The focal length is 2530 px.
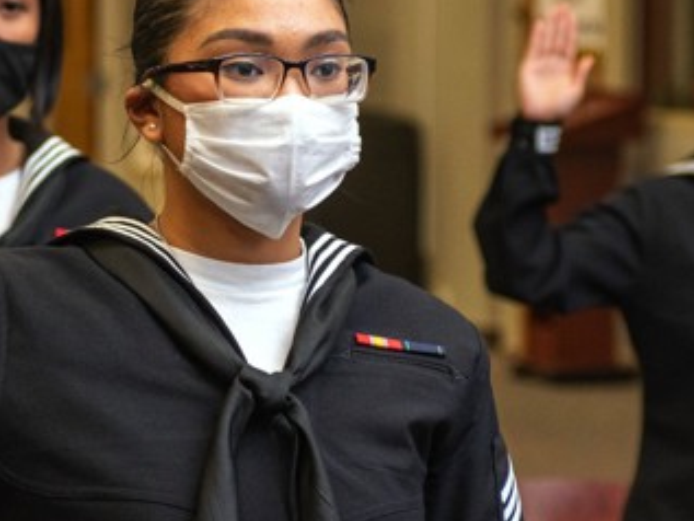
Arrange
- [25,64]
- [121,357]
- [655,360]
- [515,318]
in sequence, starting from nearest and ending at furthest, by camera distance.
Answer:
[121,357] < [25,64] < [655,360] < [515,318]

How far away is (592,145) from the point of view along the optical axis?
1104cm

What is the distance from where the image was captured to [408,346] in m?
2.24

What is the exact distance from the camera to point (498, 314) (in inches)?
490

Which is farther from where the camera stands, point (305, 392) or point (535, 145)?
point (535, 145)

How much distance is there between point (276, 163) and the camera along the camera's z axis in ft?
7.05

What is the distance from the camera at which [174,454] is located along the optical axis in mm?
2103

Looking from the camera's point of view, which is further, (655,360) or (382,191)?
(382,191)

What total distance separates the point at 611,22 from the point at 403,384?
9.53 meters

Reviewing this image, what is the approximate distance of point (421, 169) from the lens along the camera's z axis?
12.5 metres

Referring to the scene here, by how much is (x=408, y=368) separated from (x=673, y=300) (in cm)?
195

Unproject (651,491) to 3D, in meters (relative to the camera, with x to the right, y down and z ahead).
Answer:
(0.49, 0.37, 4.06)

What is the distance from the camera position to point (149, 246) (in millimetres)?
2192

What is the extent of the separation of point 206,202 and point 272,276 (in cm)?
9

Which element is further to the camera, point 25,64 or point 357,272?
point 25,64

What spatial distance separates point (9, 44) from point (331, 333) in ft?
3.32

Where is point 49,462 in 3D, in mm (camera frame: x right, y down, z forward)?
(-248, 169, 2112)

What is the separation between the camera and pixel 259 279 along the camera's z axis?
222 centimetres

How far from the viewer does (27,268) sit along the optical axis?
86.4 inches

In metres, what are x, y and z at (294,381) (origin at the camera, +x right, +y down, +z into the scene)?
(-0.04, 0.10, 2.14)

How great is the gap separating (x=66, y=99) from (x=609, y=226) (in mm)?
9374

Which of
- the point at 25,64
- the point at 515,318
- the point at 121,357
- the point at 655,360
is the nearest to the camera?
the point at 121,357

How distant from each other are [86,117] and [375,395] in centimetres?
1118
